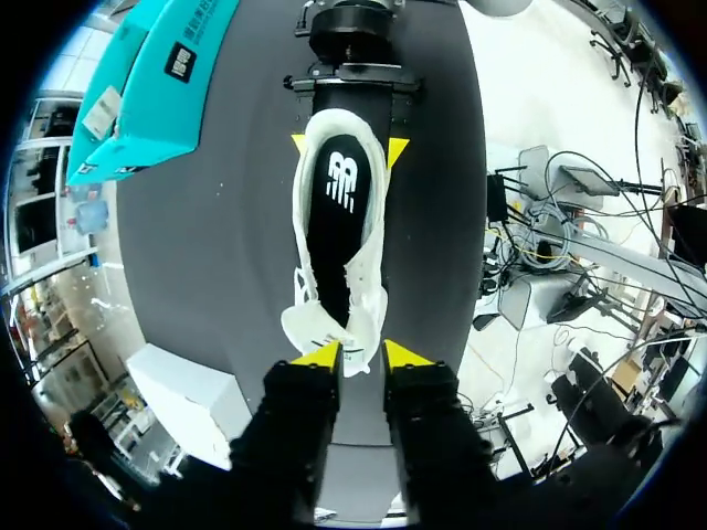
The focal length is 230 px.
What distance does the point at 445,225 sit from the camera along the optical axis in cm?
26.9

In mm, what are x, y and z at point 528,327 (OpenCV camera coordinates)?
(715, 285, 759)

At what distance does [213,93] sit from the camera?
0.771ft

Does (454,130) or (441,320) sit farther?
(441,320)

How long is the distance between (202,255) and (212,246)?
27 mm

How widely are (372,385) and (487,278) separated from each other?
793mm

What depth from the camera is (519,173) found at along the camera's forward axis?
77.8 cm

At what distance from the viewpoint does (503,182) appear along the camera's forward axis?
81.5 cm

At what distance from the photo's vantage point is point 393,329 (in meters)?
0.308

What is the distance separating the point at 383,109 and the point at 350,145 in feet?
0.271

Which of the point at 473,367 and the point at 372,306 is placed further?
the point at 473,367

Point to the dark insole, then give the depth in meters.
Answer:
(331,221), 0.234 meters

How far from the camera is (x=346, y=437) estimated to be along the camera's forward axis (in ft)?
1.251

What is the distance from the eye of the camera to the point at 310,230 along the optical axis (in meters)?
0.238

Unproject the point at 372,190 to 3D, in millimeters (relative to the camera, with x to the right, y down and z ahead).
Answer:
(12, -61, 198)

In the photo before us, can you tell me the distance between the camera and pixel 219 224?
0.285 m

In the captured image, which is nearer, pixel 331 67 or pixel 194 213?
pixel 331 67

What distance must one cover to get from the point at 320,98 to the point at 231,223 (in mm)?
203
